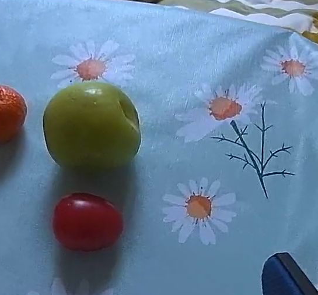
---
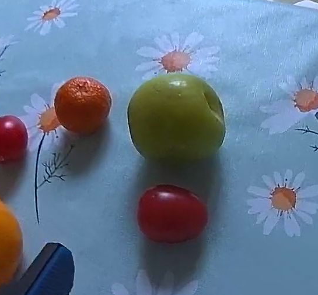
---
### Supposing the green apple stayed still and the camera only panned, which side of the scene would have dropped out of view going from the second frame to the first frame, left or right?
Left

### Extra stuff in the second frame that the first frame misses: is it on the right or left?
Left

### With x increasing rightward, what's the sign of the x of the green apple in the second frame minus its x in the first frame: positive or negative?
Positive

